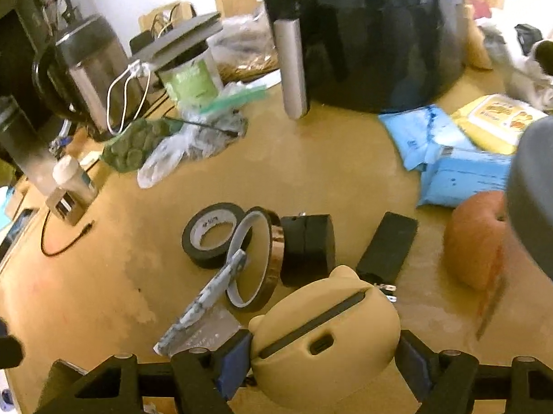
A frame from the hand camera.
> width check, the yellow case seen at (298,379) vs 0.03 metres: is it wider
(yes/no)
yes
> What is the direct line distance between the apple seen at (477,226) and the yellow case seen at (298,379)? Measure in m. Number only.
0.173
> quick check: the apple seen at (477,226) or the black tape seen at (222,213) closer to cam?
apple
